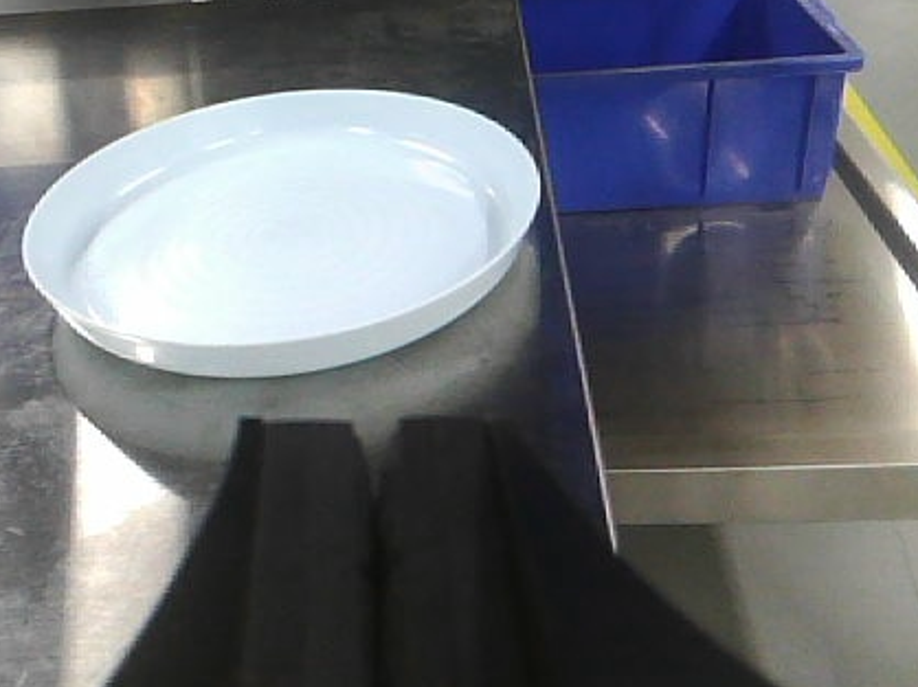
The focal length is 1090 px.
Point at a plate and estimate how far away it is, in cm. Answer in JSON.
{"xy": [297, 231], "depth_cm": 40.2}
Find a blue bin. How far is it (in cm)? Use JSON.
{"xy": [688, 82], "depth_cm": 110.6}
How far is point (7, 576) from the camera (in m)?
0.269
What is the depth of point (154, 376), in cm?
33.6
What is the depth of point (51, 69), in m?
0.578
